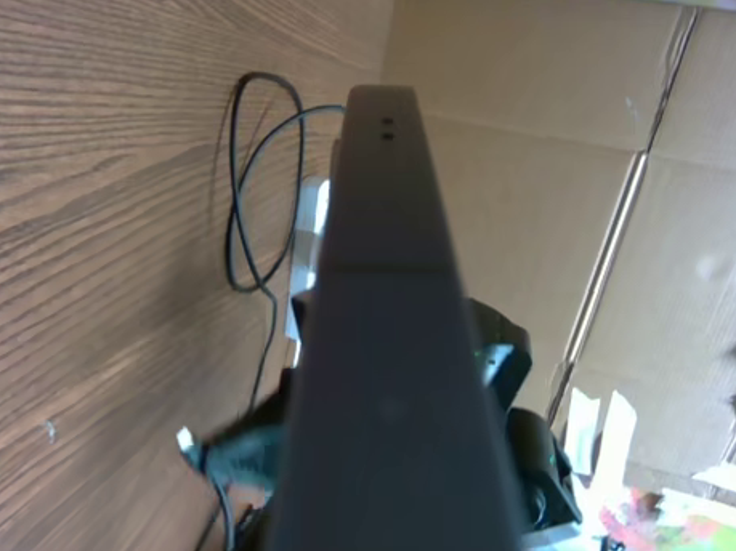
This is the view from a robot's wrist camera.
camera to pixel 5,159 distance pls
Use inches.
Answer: 7.7 inches
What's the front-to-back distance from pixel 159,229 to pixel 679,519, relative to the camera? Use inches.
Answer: 27.8 inches
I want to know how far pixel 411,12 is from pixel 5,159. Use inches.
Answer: 31.1 inches
